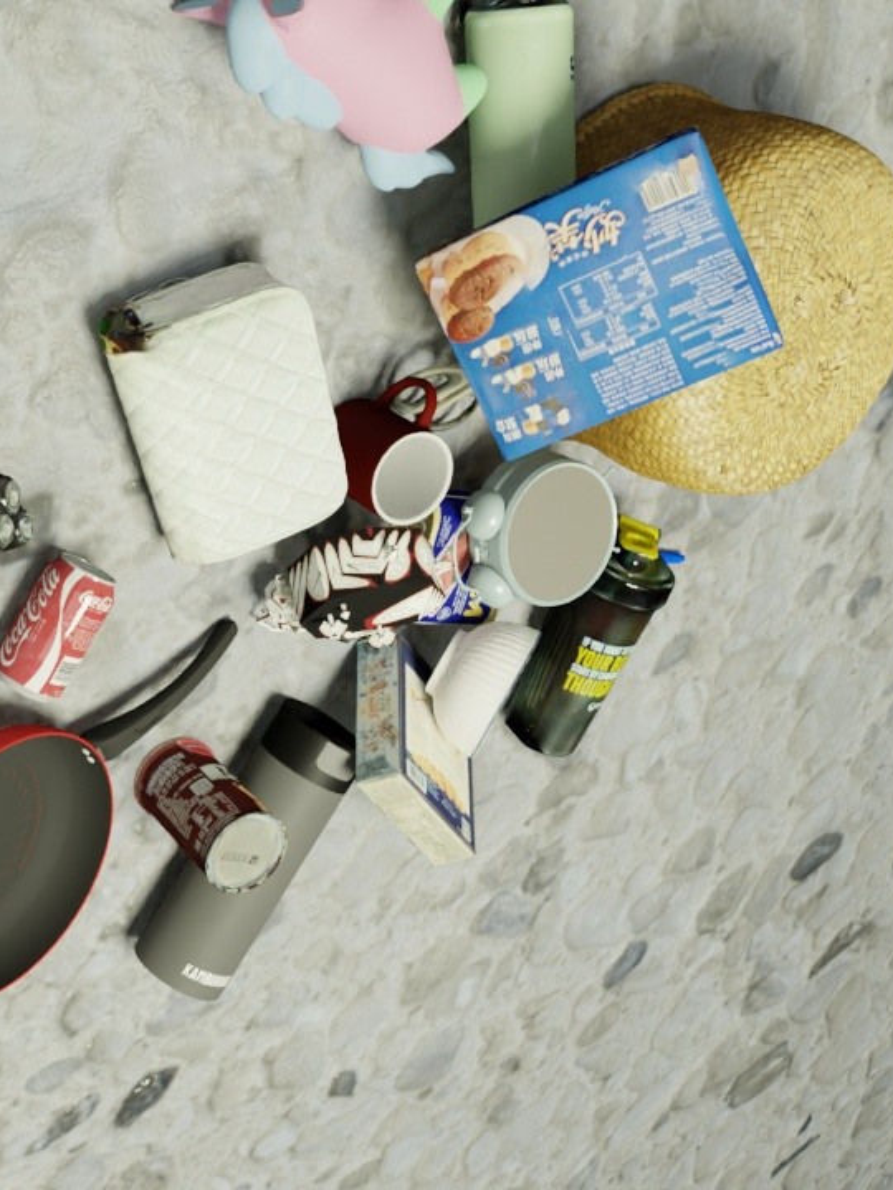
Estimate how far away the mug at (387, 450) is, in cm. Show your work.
Edge pixels: (404, 378), (403, 525)
Physical size across the view ~ 11.0 cm
Apparent size = sqrt((404 - 403)**2 + (525 - 378)**2) = 147 px
Focal length ~ 1520 px
Depth = focal length * physical size / apparent size = 1520 * 11.0 / 147 = 113.7 cm
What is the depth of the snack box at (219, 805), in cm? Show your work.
Edge pixels: (148, 753), (268, 877)
Physical size across the view ~ 13.2 cm
Apparent size = sqrt((268 - 148)**2 + (877 - 753)**2) = 173 px
Depth = focal length * physical size / apparent size = 1520 * 13.2 / 173 = 116.0 cm
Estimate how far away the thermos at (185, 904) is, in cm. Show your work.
Edge pixels: (327, 714), (162, 982)
Physical size across the view ~ 25.7 cm
Apparent size = sqrt((327 - 162)**2 + (982 - 714)**2) = 315 px
Depth = focal length * physical size / apparent size = 1520 * 25.7 / 315 = 124.0 cm
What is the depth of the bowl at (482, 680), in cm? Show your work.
Edge pixels: (523, 623), (454, 748)
Physical size across the view ~ 11.6 cm
Apparent size = sqrt((523 - 454)**2 + (748 - 623)**2) = 143 px
Depth = focal length * physical size / apparent size = 1520 * 11.6 / 143 = 123.3 cm
